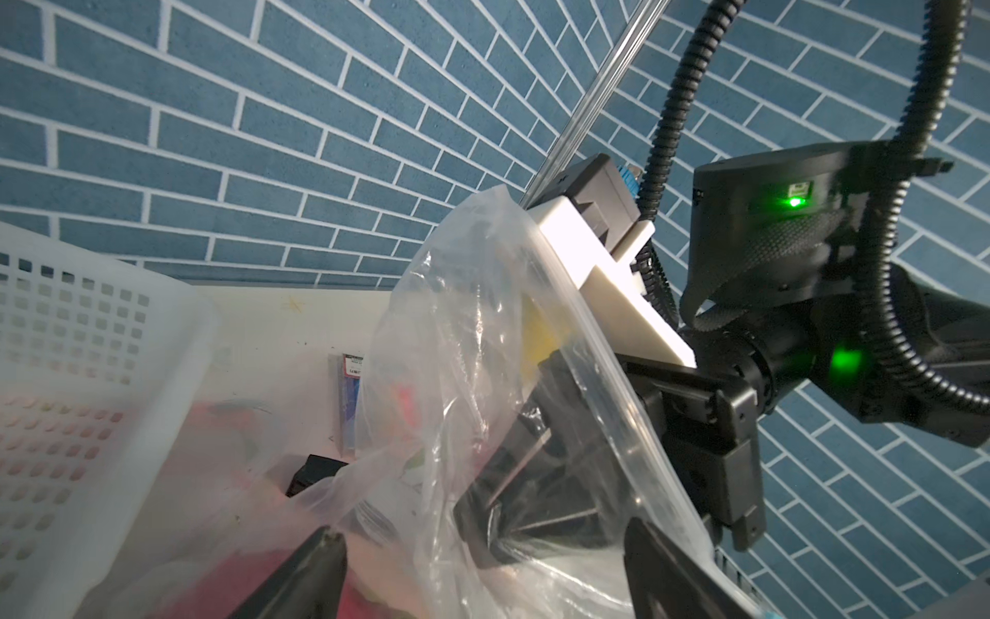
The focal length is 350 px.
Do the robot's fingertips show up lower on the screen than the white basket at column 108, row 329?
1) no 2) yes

2

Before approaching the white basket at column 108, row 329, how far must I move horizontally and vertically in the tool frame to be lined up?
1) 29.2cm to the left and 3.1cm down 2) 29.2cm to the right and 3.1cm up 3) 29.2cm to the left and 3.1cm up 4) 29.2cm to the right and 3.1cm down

1

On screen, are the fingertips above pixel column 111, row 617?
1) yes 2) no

1

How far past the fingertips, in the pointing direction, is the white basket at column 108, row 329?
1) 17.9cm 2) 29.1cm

1

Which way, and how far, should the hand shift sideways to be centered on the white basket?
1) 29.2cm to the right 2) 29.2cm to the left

2

